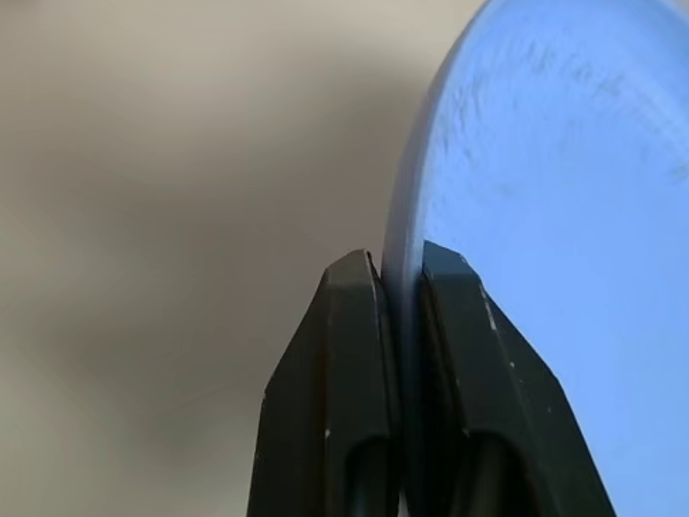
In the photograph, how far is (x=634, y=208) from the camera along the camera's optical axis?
0.171 metres

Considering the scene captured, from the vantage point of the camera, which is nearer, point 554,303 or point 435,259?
point 435,259

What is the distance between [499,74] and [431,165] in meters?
0.063

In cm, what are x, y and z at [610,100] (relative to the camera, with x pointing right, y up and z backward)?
(8.0, 4.8, -16.8)

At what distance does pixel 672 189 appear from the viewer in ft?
0.605

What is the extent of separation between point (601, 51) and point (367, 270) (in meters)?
0.127

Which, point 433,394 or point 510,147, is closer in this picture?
point 433,394

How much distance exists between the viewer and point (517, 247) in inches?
5.31

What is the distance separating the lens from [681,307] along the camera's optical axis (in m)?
0.178

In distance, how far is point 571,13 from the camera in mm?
153

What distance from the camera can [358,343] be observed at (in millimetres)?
70

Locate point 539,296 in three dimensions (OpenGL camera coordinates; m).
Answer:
(0.047, -0.009, -0.137)

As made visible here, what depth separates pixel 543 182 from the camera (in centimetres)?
14.4

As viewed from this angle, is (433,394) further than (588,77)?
No

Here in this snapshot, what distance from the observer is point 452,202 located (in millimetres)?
121

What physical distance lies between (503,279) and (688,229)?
0.097 metres

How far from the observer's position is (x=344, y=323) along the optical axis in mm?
72

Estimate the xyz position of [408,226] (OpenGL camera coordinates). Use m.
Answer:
(0.009, 0.005, -0.081)

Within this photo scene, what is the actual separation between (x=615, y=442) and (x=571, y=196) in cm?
6.3

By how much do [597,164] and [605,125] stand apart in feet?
0.045

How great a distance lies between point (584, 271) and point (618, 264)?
18 millimetres
